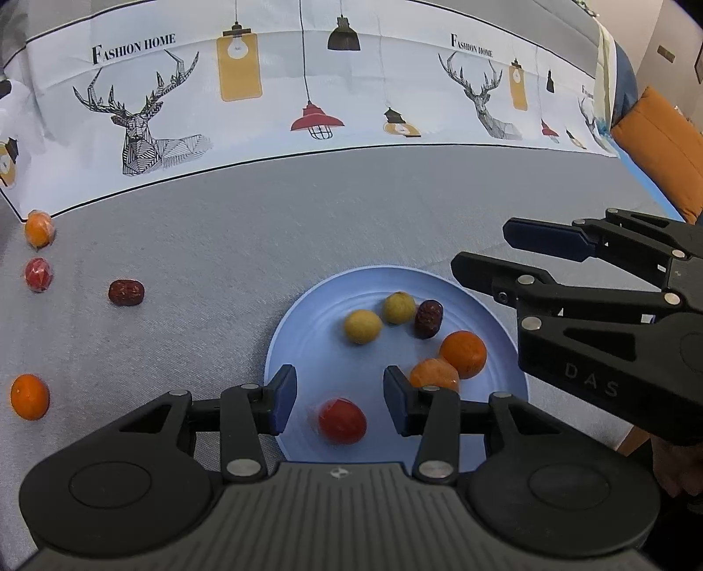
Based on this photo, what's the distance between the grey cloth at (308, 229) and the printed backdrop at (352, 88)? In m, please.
0.295 metres
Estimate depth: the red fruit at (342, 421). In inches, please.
7.5 inches
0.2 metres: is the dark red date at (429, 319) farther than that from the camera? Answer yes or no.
yes
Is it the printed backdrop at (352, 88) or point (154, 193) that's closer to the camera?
point (154, 193)
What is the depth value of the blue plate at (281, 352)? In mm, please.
220 millimetres
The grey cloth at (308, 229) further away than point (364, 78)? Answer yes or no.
no
